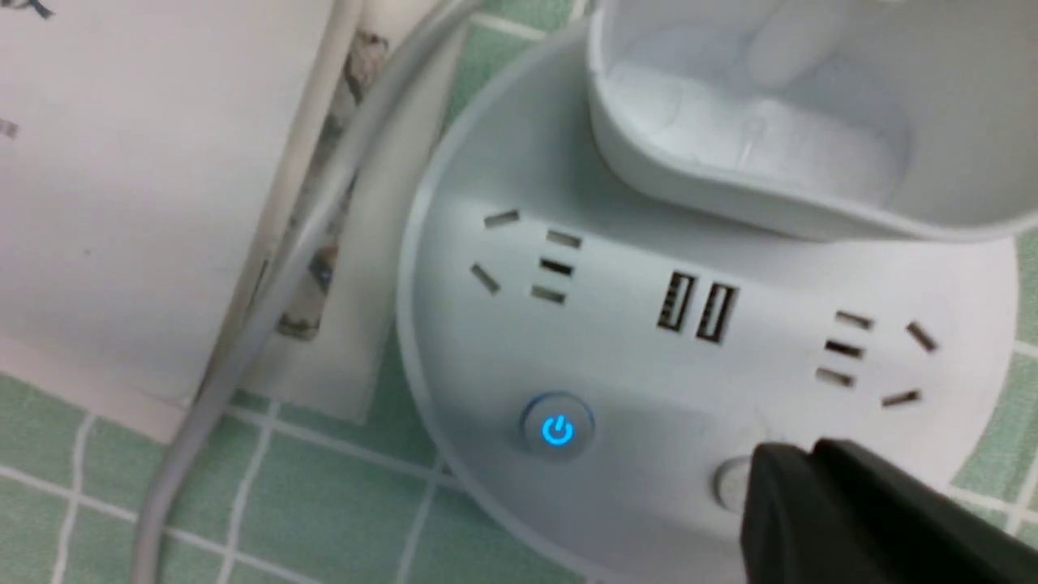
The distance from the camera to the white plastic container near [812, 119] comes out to 157 mm.
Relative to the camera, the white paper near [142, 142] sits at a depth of 160 mm.
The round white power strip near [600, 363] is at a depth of 162 mm.
